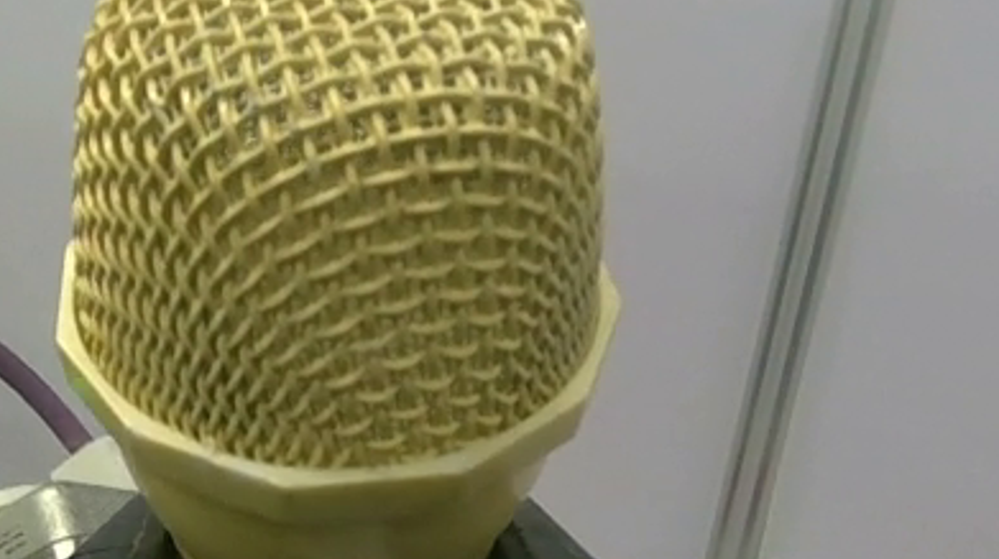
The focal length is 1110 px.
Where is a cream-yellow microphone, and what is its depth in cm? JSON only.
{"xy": [341, 294], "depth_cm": 8.4}
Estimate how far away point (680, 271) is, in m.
0.875
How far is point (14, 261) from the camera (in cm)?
72.7
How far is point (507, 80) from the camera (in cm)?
8.4
